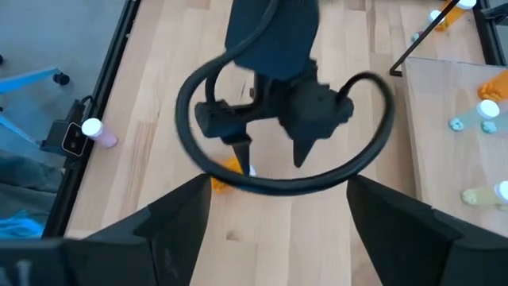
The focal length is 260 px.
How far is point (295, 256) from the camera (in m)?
0.376
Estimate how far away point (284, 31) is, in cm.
16.7
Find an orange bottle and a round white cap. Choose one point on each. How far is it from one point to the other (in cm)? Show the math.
Orange bottle: at (456, 12), depth ≈ 49.4 cm
Round white cap: at (487, 108), depth ≈ 35.3 cm
Difference in the image plane ≈ 21.7 cm
Depth difference = 49.4 - 35.3 = 14.1 cm
Distance = √(difference in the image plane² + depth difference²) = √(21.7² + 14.1²) = 25.9 cm
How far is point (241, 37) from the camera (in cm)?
17.2
